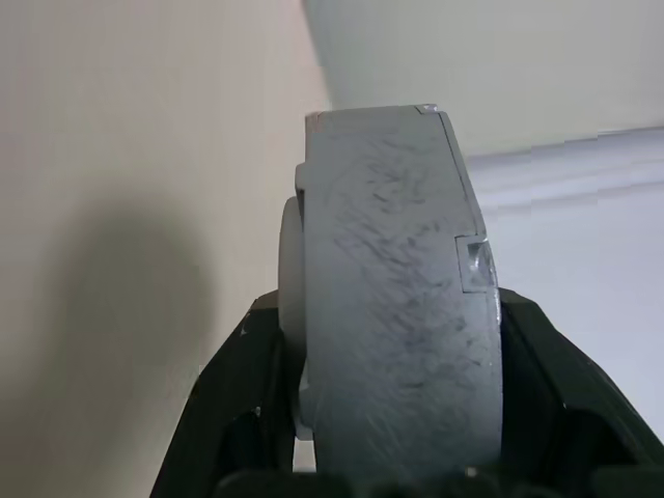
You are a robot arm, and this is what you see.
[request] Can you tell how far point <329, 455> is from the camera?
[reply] Approx. 0.064 metres
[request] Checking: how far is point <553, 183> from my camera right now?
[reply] Approx. 0.845 metres
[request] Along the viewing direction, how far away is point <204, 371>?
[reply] Approx. 0.070 metres
